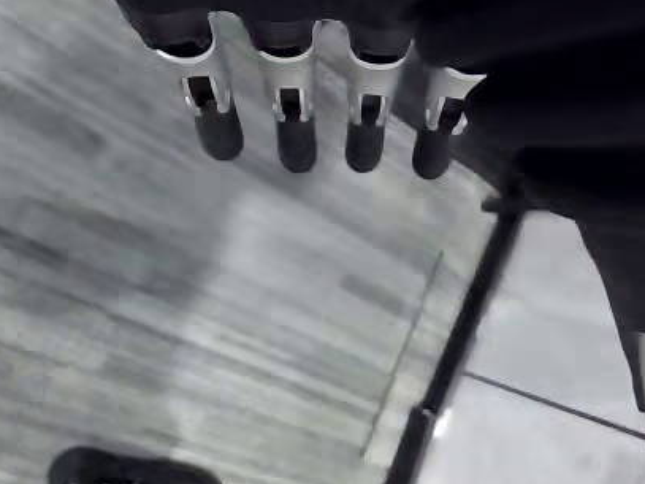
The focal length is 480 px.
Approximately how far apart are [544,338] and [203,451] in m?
0.448

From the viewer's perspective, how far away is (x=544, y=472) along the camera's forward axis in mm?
544

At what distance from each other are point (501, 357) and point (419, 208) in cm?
23.9

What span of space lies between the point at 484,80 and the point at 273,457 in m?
0.605

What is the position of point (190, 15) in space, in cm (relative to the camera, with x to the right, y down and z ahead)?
(-2.5, -4.4, 9.6)

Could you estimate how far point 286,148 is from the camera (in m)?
0.190

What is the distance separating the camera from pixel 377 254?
669 mm

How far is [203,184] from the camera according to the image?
22.54 inches

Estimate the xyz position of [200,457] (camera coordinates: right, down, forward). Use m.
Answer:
(-0.145, 0.255, 0.561)

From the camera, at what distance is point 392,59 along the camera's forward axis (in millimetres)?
133

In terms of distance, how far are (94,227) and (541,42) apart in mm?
541

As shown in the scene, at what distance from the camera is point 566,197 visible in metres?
0.078

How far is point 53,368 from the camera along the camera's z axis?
1.666 feet

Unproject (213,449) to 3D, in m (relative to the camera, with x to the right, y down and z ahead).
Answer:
(-0.131, 0.249, 0.567)

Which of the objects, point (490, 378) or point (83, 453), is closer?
point (83, 453)

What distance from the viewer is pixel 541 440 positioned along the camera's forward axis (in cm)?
56.0

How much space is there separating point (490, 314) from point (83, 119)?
586mm

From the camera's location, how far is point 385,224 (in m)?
0.675

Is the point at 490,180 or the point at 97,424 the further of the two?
the point at 490,180

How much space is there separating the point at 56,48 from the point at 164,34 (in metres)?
0.509
